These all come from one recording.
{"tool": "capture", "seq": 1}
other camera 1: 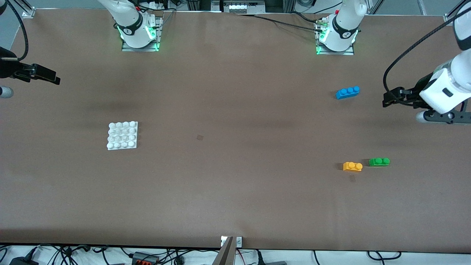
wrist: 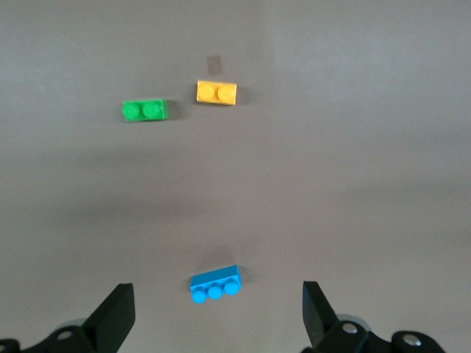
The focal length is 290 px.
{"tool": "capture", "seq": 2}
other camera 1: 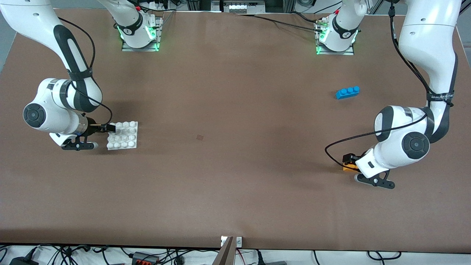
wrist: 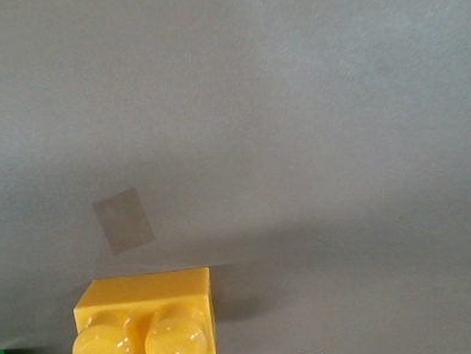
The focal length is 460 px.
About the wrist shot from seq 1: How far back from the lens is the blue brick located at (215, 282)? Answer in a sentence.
In camera coordinates, the blue brick located at (215, 282) has a depth of 539mm.
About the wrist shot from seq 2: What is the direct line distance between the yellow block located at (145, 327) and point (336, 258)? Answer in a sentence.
The yellow block located at (145, 327) and point (336, 258) sit about 105mm from each other.
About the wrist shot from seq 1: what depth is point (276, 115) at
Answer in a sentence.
Point (276, 115) sits 502mm from the camera.
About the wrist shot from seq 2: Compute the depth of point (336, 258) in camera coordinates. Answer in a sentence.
The depth at point (336, 258) is 245mm.
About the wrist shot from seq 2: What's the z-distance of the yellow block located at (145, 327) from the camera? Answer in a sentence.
The z-distance from the camera to the yellow block located at (145, 327) is 204mm.
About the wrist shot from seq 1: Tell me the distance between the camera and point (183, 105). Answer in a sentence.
The range from the camera to point (183, 105) is 494mm.
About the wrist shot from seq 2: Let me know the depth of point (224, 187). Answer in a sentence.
From where the picture was taken, point (224, 187) is about 236mm away.
